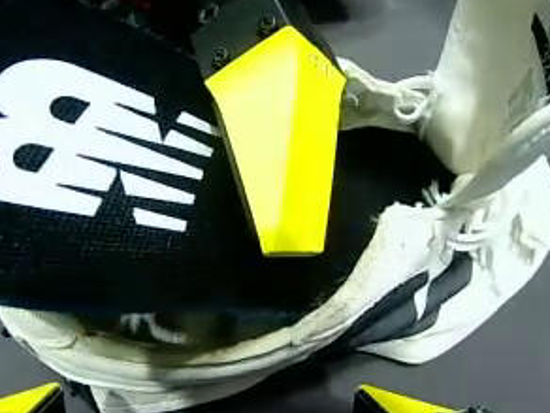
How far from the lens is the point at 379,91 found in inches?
5.05

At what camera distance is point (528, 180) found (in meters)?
0.178

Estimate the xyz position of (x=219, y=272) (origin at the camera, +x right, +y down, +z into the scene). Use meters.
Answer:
(-0.010, 0.011, 0.068)

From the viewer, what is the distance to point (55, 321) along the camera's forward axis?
86mm

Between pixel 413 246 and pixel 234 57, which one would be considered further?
pixel 413 246

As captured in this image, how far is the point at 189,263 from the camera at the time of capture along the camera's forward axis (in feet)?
0.209

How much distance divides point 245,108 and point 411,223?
0.188ft

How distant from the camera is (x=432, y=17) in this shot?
1.183ft

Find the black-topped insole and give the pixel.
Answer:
(17,159)

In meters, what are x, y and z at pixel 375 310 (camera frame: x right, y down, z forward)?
(0.032, 0.032, 0.120)

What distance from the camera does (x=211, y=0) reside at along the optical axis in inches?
3.21

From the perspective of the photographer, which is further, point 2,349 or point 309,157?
point 2,349

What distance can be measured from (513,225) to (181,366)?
0.154 m

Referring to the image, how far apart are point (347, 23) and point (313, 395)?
29.9 centimetres

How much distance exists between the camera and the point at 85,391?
0.159 m

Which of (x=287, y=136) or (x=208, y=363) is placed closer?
(x=287, y=136)

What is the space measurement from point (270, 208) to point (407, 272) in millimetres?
61

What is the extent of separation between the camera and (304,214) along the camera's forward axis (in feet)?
0.236
